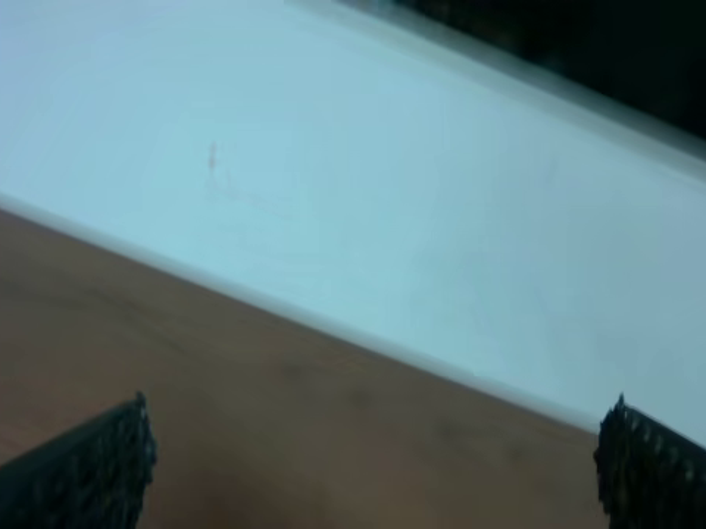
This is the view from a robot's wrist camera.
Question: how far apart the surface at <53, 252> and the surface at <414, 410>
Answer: approx. 46.8 cm

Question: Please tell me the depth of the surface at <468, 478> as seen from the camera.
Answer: approx. 50.4 cm

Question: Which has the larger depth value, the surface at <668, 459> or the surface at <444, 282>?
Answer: the surface at <444, 282>

